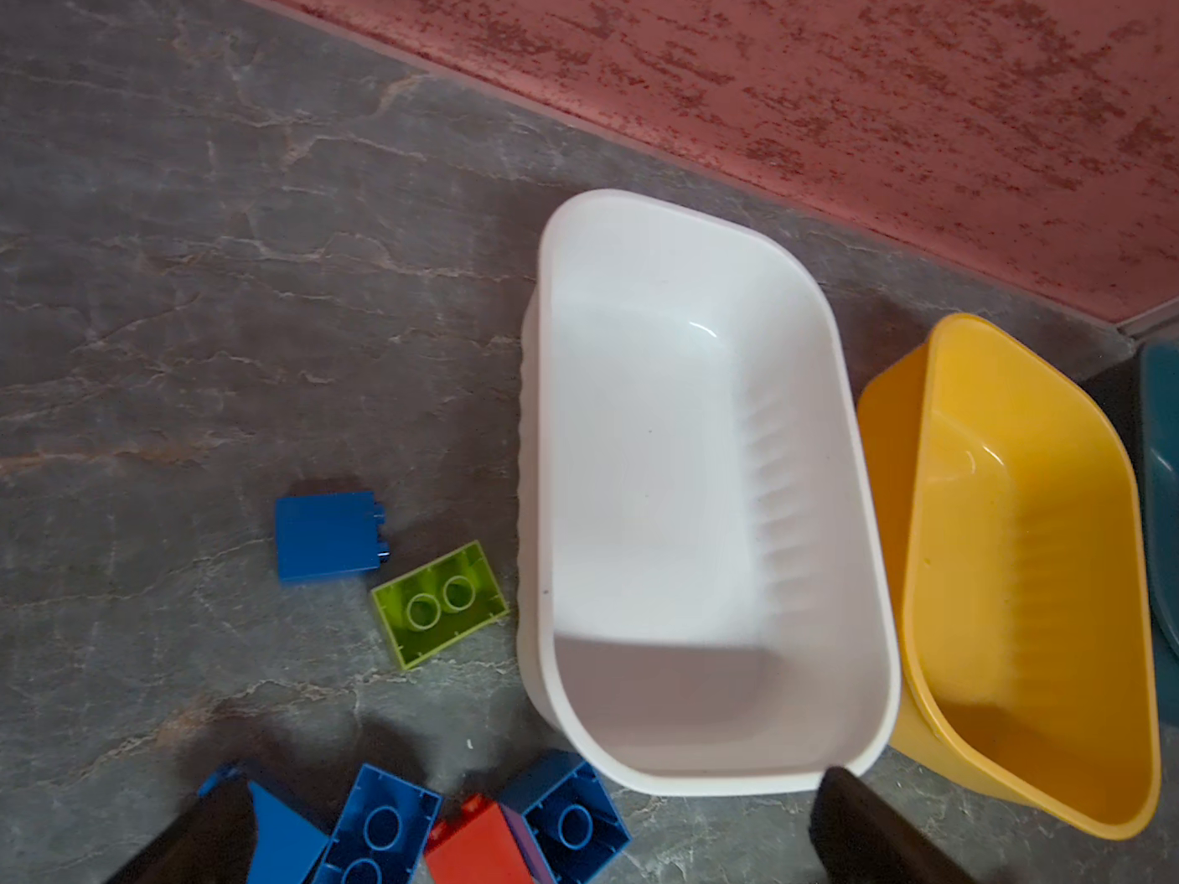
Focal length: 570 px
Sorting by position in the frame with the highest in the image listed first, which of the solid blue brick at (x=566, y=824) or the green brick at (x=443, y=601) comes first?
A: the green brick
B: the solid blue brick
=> A
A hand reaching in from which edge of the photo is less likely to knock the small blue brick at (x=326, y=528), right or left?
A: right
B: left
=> A
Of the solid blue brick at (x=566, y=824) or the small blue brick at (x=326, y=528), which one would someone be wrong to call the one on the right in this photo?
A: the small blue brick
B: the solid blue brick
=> A
